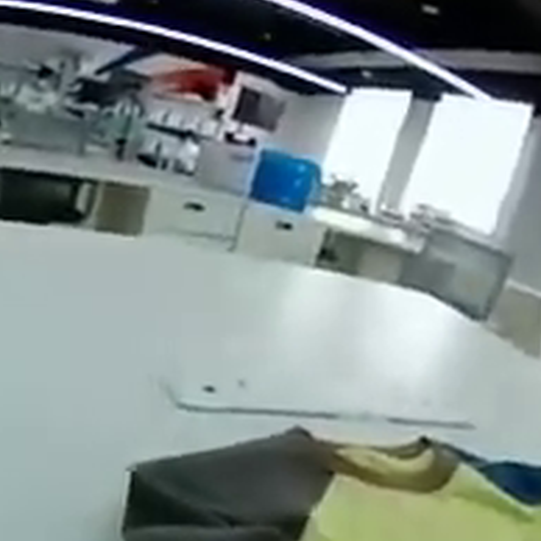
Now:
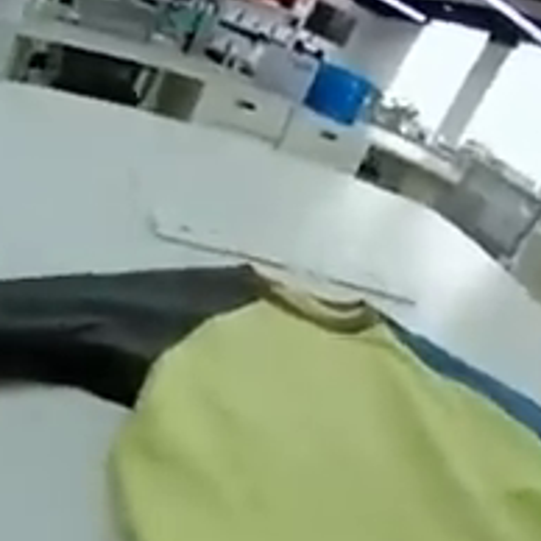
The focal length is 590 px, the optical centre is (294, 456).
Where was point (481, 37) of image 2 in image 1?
[404, 97]
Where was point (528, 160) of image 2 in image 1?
[476, 213]
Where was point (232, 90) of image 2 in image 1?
[178, 194]
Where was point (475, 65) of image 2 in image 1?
[403, 126]
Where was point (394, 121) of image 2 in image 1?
[336, 197]
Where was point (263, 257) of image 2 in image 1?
[305, 410]
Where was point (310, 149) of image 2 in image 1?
[269, 244]
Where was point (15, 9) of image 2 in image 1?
out of view
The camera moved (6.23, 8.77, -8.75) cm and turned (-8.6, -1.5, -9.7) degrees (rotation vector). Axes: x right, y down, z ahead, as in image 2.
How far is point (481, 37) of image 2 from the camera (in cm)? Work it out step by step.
Same point in image 1: (404, 97)
Lens distortion: too large to triangulate
Depth by eye ≈ 527.7 cm
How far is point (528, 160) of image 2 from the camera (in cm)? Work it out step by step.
Same point in image 1: (476, 213)
Lens distortion: too large to triangulate
Depth by eye ≈ 499.7 cm
